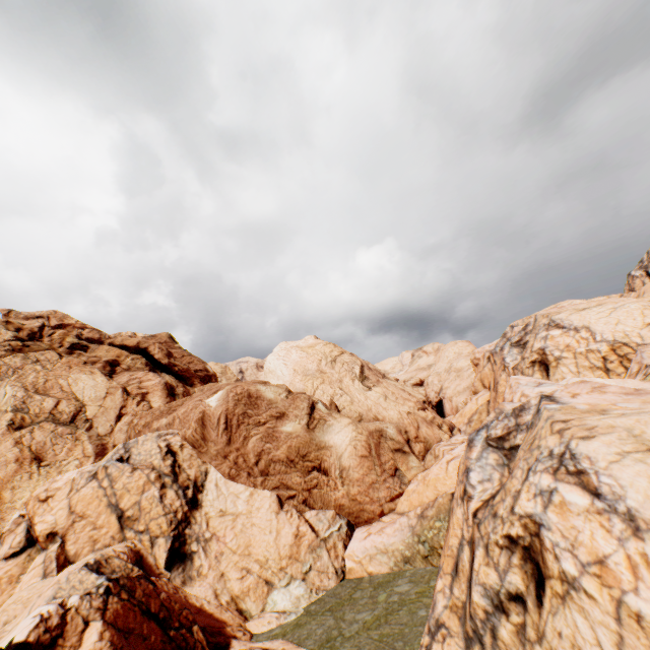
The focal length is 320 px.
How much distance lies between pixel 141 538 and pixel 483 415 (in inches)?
1582

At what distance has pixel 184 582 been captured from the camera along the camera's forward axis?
59.6 ft

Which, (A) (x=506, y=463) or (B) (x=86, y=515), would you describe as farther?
(B) (x=86, y=515)

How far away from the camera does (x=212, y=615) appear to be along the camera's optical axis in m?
15.4

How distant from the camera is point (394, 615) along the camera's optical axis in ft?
45.3

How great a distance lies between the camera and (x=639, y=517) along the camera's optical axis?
653 centimetres

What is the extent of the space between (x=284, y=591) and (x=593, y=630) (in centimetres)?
1587

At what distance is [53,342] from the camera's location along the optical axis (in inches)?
1438

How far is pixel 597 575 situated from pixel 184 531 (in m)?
20.9

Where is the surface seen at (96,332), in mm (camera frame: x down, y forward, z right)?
(935, 39906, -27997)

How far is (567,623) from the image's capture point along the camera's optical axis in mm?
6988

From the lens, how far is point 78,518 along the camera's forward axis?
19734 millimetres

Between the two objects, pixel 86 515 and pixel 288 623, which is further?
pixel 86 515

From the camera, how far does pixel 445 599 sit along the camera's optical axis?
35.2 ft

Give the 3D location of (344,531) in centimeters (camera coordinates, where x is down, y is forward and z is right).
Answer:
(1381, 2172, 132)

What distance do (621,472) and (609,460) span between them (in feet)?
1.20

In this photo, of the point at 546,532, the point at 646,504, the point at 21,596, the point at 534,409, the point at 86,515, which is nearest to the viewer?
the point at 646,504

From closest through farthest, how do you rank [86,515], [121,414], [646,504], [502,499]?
[646,504]
[502,499]
[86,515]
[121,414]

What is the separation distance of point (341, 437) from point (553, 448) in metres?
18.0

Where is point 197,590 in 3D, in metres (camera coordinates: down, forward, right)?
(14.20, 17.38, -6.81)

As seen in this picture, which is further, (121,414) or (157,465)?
(121,414)

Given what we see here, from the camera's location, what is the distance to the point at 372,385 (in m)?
34.1

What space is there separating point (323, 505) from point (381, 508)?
4273mm
